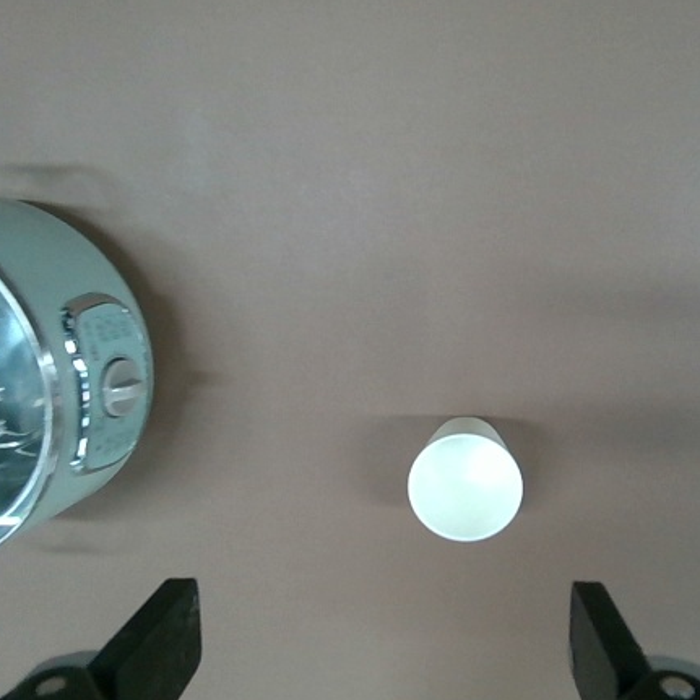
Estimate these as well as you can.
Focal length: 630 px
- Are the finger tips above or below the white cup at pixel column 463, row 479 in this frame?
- below
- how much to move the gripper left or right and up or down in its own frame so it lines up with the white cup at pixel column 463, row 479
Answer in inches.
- right: 1.4 in, then down: 1.2 in
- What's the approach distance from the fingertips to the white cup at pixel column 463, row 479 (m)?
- 0.262 m
